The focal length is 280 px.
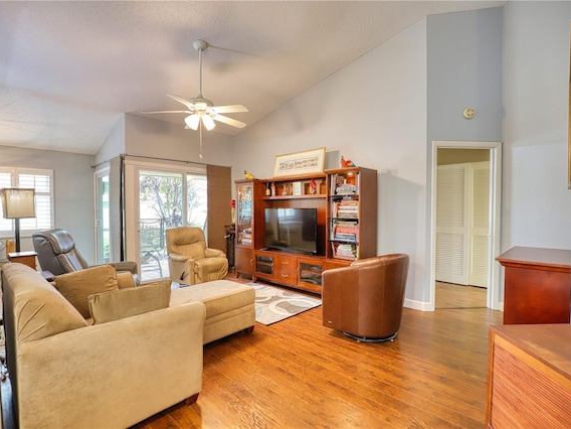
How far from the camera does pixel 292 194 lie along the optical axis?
4.71 metres

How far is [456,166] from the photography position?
4.57 meters

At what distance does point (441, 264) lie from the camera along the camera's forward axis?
15.7 ft

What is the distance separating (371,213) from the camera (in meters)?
3.83

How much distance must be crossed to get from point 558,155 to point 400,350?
104 inches

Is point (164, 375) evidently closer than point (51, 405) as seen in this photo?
No

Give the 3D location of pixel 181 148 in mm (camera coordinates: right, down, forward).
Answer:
(-1970, -1246, 5362)

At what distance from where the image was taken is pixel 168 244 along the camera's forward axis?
4596 mm

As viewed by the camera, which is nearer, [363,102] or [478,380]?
[478,380]

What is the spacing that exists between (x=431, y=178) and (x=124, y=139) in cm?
469

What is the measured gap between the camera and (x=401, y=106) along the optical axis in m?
3.64

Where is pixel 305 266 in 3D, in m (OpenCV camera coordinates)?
(0.29, 0.78, 4.24)

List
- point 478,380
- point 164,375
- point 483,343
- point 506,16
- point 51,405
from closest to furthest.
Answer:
1. point 51,405
2. point 164,375
3. point 478,380
4. point 483,343
5. point 506,16

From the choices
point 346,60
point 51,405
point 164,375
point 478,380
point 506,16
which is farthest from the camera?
point 346,60

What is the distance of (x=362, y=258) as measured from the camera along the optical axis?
3688mm

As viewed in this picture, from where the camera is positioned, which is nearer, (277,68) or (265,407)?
(265,407)

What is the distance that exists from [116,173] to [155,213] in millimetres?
916

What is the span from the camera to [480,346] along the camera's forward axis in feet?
8.41

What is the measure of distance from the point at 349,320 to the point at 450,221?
3.02m

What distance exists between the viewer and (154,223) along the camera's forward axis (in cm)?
513

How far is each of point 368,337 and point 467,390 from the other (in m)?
0.86

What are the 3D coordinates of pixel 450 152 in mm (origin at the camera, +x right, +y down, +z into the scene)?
(2670, -998, 4561)

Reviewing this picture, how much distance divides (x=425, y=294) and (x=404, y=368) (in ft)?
4.90
